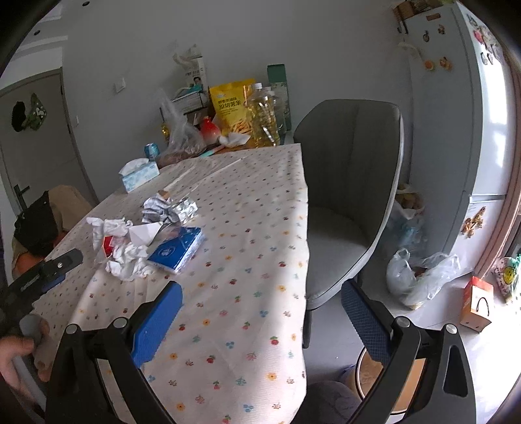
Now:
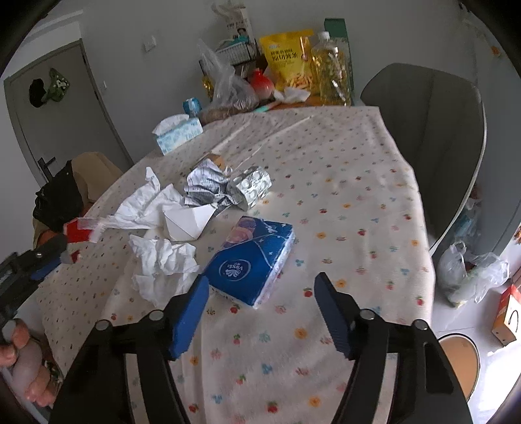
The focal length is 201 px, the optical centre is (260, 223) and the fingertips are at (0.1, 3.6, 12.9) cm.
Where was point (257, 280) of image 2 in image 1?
[177, 255]
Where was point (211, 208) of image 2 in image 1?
[158, 224]
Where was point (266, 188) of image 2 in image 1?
[193, 211]
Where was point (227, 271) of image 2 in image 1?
[162, 253]
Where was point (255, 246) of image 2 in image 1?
[178, 239]
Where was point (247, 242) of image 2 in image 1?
[175, 238]
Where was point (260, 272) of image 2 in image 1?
[180, 252]
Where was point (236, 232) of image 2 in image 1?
[170, 234]
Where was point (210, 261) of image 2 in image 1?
[154, 251]
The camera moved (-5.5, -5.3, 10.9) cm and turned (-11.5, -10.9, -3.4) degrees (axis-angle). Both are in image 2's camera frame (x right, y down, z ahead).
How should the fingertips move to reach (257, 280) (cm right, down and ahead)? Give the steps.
Same point in image 1: (177, 255)
Lens distortion: small
With the camera's turn undone = (177, 255) rotated by (11.5, 10.9, 3.4) degrees = (219, 210)
Disparity in y = 210 - 280 = -70 px
Pixels from centre = 210 - 223 = -13 px
Depth = (focal length · move down - pixels from centre · move ahead) / disparity = (201 · (-5.3) - (-13) · 10.9) / (-70) = (-1065.3 - (-141.7)) / (-70) = -923.6 / (-70) = 13.2 cm
Right of the camera = (x - centre x) · depth / focal length = (257 - 260) · 13.2 / 201 = -0.2 cm
Down from the camera = (y - centre y) · depth / focal length = (280 - 223) · 13.2 / 201 = 3.7 cm
From the fingertips = (right, down, depth) - fingertips = (-0.2, 3.7, 13.2) - (0.1, 3.6, 12.9) = (-0.3, 0.1, 0.3) cm
Would the fingertips close on that exact spot? yes
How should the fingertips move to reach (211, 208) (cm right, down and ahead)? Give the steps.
Same point in image 1: (158, 224)
Lens distortion: small
With the camera's turn undone = (158, 224) rotated by (11.5, 10.9, 3.4) degrees = (202, 180)
Disparity in y = 180 - 208 = -28 px
Pixels from centre = 180 - 223 = -43 px
Depth = (focal length · move down - pixels from centre · move ahead) / disparity = (201 · (-5.3) - (-43) · 10.9) / (-28) = (-1065.3 - (-468.7)) / (-28) = -596.6 / (-28) = 21.3 cm
Right of the camera = (x - centre x) · depth / focal length = (211 - 260) · 21.3 / 201 = -5.2 cm
Down from the camera = (y - centre y) · depth / focal length = (208 - 223) · 21.3 / 201 = -1.6 cm
From the fingertips = (right, down, depth) - fingertips = (-5.2, -1.6, 21.3) - (0.1, 3.6, 12.9) = (-5.3, -5.2, 8.4) cm
Would the fingertips close on that exact spot? no
